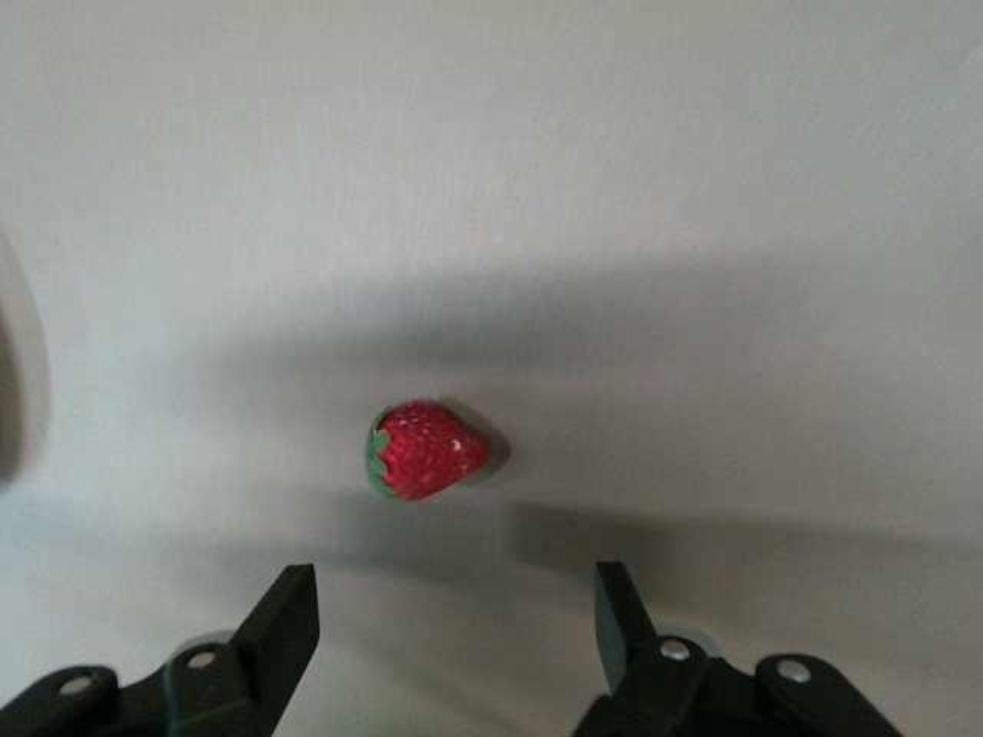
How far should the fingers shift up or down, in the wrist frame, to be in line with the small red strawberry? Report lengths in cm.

up 3.1 cm

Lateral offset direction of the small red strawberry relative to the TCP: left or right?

left

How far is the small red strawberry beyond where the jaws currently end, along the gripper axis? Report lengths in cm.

~2.8 cm

